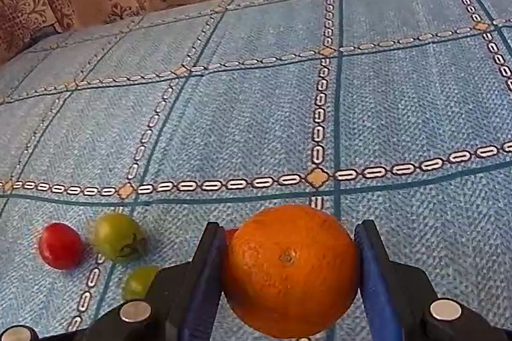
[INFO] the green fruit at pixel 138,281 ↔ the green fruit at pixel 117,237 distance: 4 cm.
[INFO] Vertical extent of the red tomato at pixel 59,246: 3 cm.
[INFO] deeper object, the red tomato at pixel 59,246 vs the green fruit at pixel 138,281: The red tomato.
